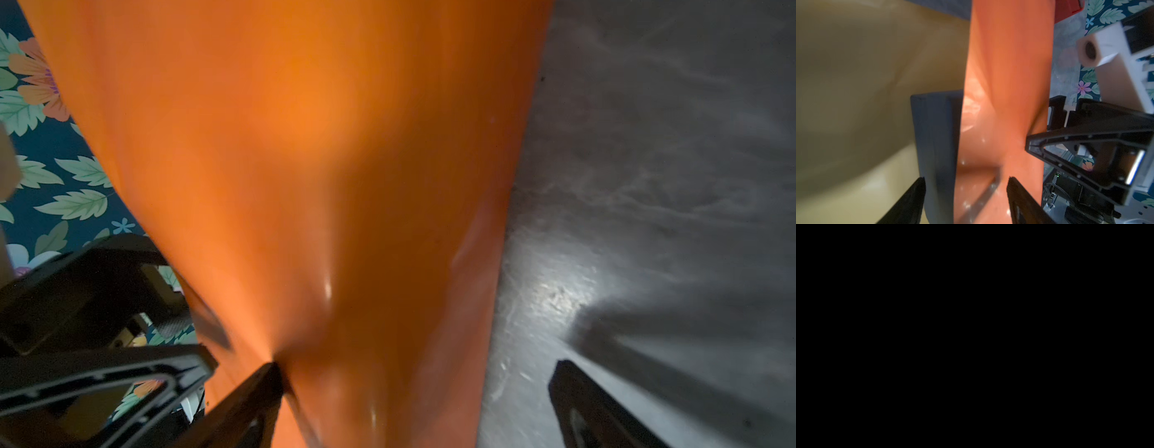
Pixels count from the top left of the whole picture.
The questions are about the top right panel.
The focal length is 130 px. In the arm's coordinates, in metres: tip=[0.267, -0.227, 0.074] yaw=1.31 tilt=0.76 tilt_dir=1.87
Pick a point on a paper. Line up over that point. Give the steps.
Paper: at (1005, 87)
Where the gripper would land: (967, 185)
Gap right in the picture ~ 0.011 m
Gap up in the picture ~ 0.067 m
Picture right, in the arm's axes = (cos(yaw), sin(yaw)) = (cos(1.31), sin(1.31)) = (0.258, 0.966)
Picture up, in the arm's axes = (-sin(yaw), cos(yaw)) = (-0.966, 0.258)
Move = gap right * picture right + gap up * picture up = 0.011 * (0.258, 0.966) + 0.067 * (-0.966, 0.258) = (-0.062, 0.028) m
Goal = tip + move = (0.267, -0.227) + (-0.062, 0.028) = (0.205, -0.199) m
Distance to move = sqrt((-0.062)**2 + 0.028**2) = 0.068 m
Lined up before moving (within 0.02 m)? 0.068 >= 0.02, so no
